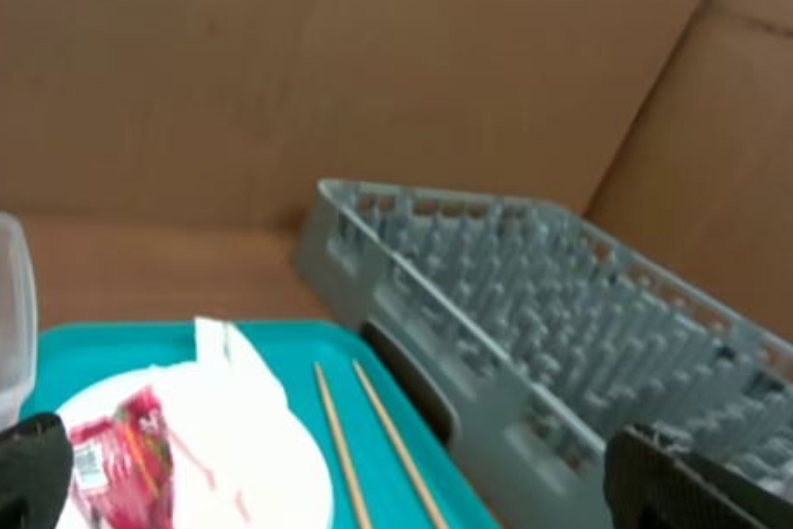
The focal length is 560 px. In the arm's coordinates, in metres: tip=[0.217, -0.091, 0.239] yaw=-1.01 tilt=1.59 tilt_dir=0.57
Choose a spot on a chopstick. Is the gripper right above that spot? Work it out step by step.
Chopstick: pixel (379, 407)
Where the gripper would land: below the picture
Error right in the picture: about 0.117 m
Error up in the picture: about 0.311 m
Picture right, in the arm's axes = (cos(yaw), sin(yaw)) = (cos(-1.01), sin(-1.01)) = (0.532, -0.847)
Picture up, in the arm's axes = (-sin(yaw), cos(yaw)) = (0.847, 0.532)
Move = error right * picture right + error up * picture up = 0.117 * (0.532, -0.847) + 0.311 * (0.847, 0.532) = (0.326, 0.066) m
Target = tip + move = (0.217, -0.091) + (0.326, 0.066) = (0.543, -0.025) m
Length of the move = sqrt(0.326^2 + 0.066^2) = 0.333 m
Lined up (within 0.02 m)? 0.333 >= 0.02, so no
